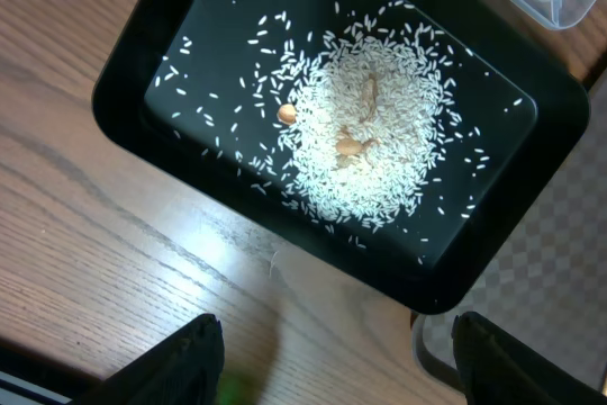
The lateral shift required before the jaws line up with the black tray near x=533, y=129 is 0.151 m right.
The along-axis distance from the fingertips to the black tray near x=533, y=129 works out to 0.202 m.
